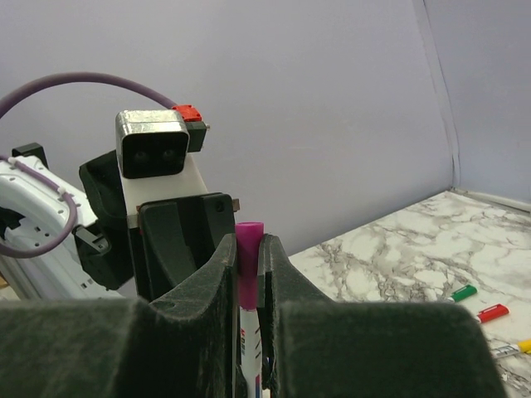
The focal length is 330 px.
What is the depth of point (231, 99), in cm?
69.5
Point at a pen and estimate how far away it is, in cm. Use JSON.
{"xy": [509, 350], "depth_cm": 39.2}
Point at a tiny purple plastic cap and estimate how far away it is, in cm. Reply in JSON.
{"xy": [250, 232], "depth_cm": 13.7}
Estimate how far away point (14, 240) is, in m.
0.44
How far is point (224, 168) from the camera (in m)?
0.73
